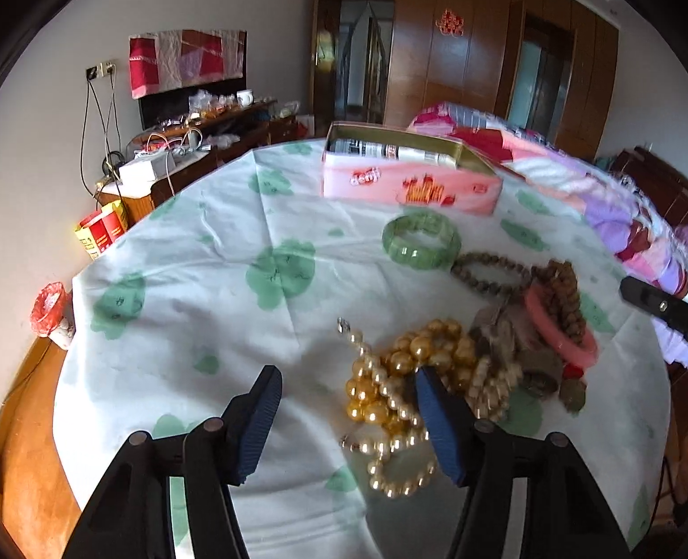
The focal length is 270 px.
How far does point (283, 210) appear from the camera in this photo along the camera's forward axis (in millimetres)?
242

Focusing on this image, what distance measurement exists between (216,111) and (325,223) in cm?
131.4

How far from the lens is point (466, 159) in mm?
342

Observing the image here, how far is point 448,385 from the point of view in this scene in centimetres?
11.2

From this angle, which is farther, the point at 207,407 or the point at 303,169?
the point at 303,169

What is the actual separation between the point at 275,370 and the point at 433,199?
0.235 meters

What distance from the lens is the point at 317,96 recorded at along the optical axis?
8.996 ft

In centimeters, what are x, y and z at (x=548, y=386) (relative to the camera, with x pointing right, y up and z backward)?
(11.5, -5.8, -11.3)

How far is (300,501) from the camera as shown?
0.255ft

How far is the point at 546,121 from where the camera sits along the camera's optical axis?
87.24 inches

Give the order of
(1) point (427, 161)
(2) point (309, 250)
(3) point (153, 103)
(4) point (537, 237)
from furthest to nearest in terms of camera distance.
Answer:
(3) point (153, 103), (1) point (427, 161), (4) point (537, 237), (2) point (309, 250)

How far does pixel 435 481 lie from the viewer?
87 millimetres

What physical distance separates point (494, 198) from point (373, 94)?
411.6 cm

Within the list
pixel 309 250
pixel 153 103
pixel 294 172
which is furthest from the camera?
pixel 153 103

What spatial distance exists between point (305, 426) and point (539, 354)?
0.427ft

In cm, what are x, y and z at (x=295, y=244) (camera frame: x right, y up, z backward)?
(-3.6, 2.7, -20.4)

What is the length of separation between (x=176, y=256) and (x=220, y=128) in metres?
1.562

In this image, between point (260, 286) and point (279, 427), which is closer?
point (279, 427)

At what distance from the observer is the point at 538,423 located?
0.346ft

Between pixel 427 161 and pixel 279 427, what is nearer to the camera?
pixel 279 427

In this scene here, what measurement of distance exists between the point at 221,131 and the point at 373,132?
1413mm

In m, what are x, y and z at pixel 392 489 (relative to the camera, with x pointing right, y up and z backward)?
(0.019, -0.081, -0.083)

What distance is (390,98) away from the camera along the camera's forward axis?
257.7cm
